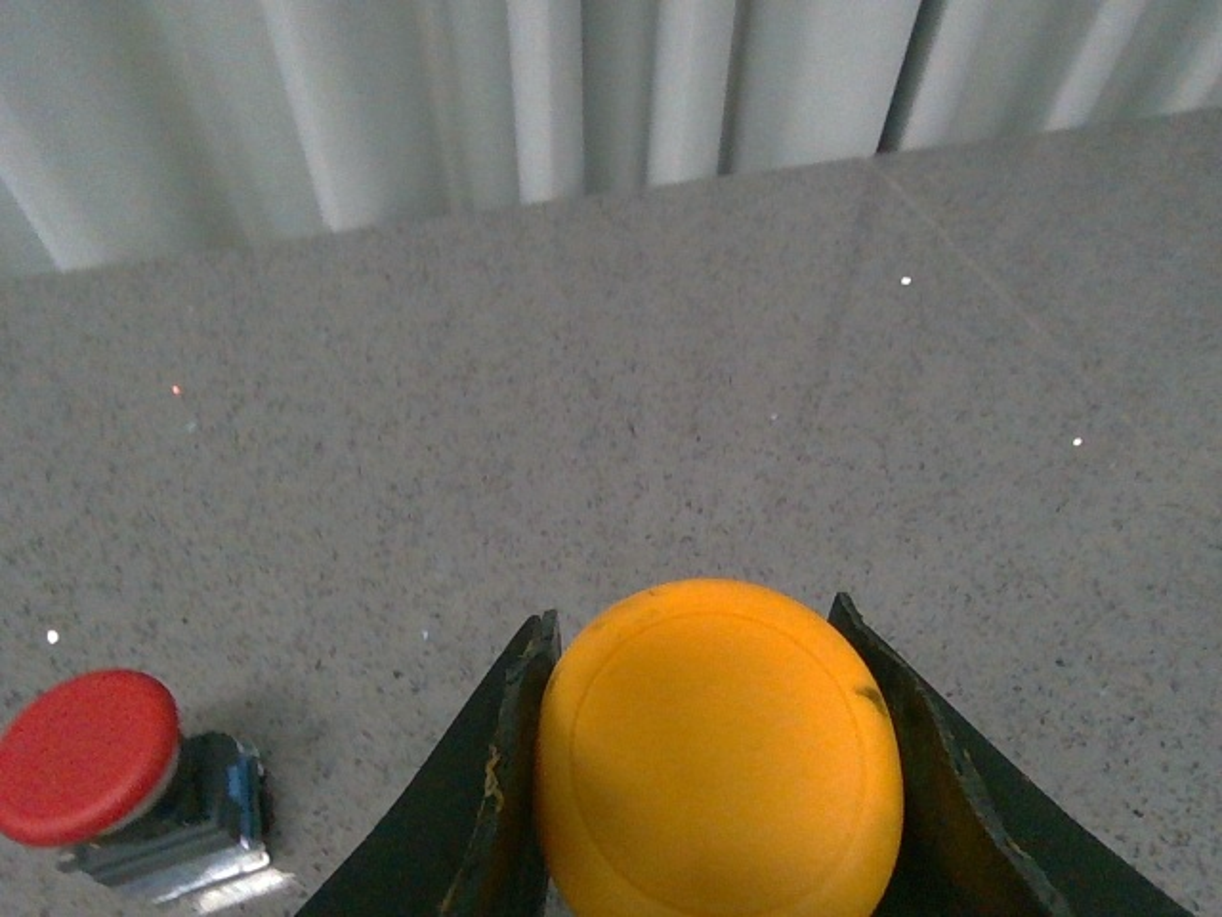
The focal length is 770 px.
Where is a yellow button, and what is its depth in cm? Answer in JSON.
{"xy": [718, 772], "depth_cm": 7.3}
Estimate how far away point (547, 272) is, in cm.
41.6
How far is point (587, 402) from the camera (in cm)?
34.7
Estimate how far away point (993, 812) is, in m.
0.065
